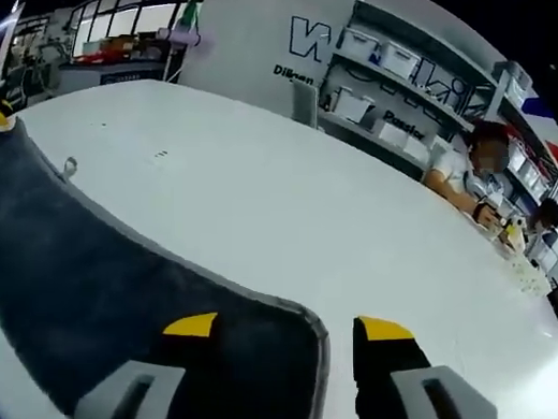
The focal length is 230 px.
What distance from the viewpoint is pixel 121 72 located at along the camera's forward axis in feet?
4.733

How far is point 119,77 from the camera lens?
1464 millimetres

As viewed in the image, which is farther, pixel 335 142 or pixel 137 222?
pixel 335 142

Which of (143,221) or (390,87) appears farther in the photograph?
(390,87)

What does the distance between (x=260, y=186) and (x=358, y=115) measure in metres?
1.777

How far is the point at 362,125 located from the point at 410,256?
7.165 ft

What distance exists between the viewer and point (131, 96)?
0.539 meters

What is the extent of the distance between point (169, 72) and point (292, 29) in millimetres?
1398

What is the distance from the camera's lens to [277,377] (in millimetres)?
114

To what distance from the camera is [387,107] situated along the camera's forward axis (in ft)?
6.520

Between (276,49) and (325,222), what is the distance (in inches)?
93.48

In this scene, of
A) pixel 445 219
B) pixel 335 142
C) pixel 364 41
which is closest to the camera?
pixel 445 219

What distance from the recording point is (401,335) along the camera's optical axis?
0.259 ft

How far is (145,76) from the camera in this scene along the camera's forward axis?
5.686 feet

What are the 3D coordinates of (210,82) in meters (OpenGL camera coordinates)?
(-0.792, 1.448, -2.190)

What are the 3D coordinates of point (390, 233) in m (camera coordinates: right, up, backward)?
(0.184, -0.041, -0.340)

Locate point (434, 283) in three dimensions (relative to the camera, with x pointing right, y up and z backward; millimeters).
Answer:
(232, -112, -267)

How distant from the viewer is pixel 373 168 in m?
0.630

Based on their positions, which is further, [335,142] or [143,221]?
[335,142]

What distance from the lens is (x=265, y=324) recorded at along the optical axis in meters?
0.145

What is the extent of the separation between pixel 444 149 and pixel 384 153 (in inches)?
47.96

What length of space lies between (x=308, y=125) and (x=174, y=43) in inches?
67.00

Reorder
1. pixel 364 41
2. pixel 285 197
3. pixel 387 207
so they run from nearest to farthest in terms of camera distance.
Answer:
1. pixel 285 197
2. pixel 387 207
3. pixel 364 41
